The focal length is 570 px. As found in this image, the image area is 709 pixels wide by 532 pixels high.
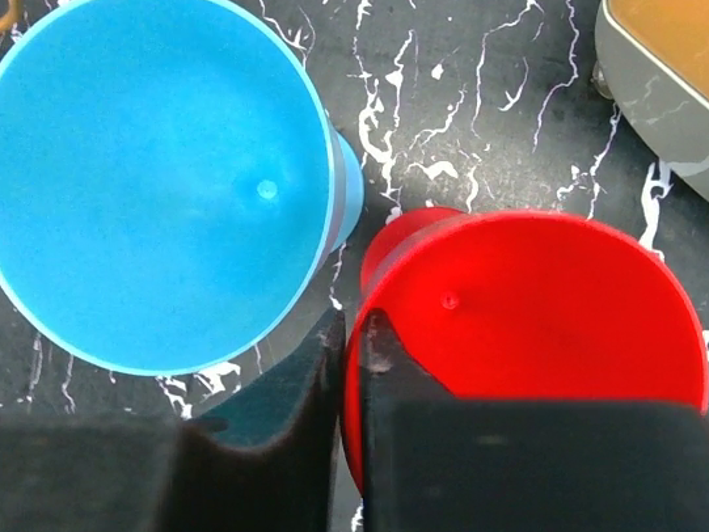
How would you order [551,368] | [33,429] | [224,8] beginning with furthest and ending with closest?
[551,368]
[224,8]
[33,429]

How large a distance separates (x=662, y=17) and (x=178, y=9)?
0.135 m

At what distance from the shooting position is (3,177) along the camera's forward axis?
130 millimetres

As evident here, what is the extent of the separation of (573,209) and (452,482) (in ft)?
0.887

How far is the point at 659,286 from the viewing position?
0.137 meters

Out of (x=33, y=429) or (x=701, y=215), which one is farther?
(x=701, y=215)

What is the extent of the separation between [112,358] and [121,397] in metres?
0.198

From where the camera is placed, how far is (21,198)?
134 millimetres

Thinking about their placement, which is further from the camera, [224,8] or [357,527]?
[357,527]

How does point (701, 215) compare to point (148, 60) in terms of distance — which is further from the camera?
point (701, 215)

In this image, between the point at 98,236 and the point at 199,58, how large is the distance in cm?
5.3

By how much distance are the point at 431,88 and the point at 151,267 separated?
0.173m

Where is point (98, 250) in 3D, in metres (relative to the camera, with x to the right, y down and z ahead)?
(-0.066, -0.004, 0.150)

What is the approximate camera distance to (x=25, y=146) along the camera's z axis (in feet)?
0.436

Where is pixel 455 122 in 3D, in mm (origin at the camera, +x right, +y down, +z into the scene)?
(50, -71, 278)

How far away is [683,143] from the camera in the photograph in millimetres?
217

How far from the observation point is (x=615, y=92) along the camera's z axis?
0.221 metres

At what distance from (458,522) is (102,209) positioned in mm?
146

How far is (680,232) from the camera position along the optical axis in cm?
27.6

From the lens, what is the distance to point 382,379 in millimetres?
93

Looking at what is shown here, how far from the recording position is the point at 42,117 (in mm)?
133

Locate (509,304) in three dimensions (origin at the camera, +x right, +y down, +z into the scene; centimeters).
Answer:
(4.9, 1.2, 17.6)

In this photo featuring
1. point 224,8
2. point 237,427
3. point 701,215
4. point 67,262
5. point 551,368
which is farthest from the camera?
point 701,215
